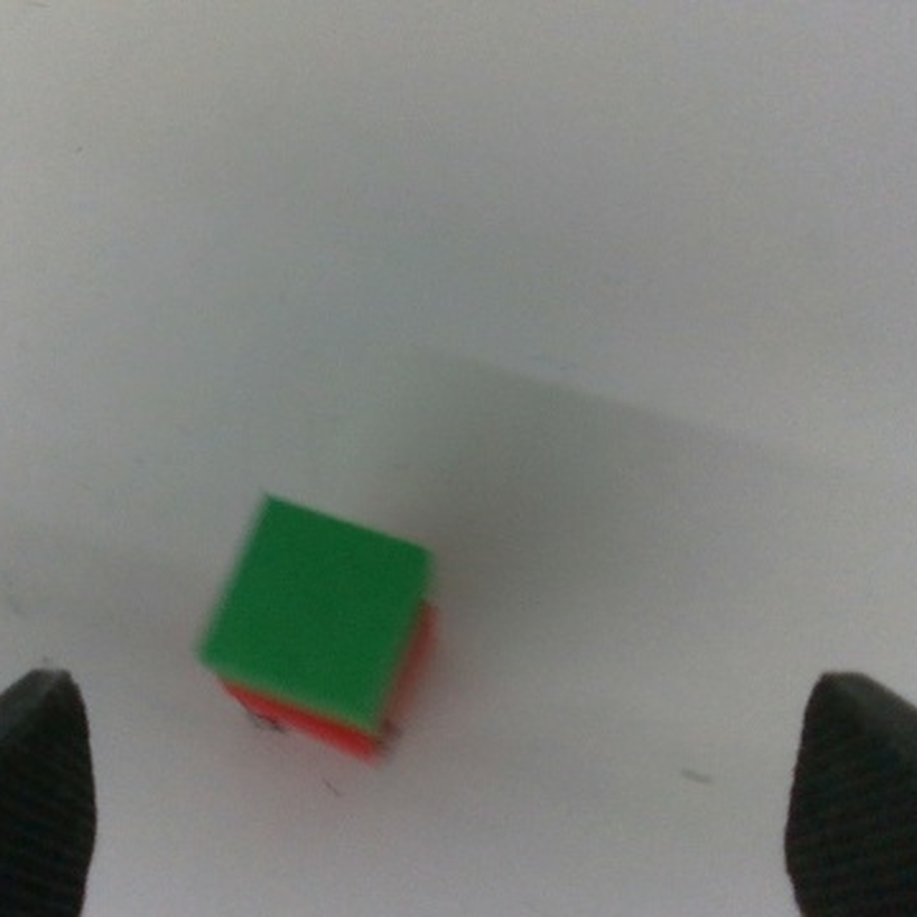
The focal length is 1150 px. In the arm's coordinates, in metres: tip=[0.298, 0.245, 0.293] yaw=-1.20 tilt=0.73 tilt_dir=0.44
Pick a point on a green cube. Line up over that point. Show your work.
Green cube: pixel (314, 602)
Spot straight below the gripper: (450, 865)
Error right in the picture: about -0.033 m
Error up in the picture: about 0.060 m
Picture right, in the arm's axes = (cos(yaw), sin(yaw)) = (cos(-1.20), sin(-1.20)) = (0.362, -0.932)
Picture up, in the arm's axes = (-sin(yaw), cos(yaw)) = (0.932, 0.362)
Move = error right * picture right + error up * picture up = -0.033 * (0.362, -0.932) + 0.060 * (0.932, 0.362) = (0.044, 0.052) m
Goal = tip + move = (0.298, 0.245) + (0.044, 0.052) = (0.342, 0.297) m
Length of the move = sqrt(0.044^2 + 0.052^2) = 0.068 m
Lined up before moving (within 0.02 m)? 0.068 >= 0.02, so no
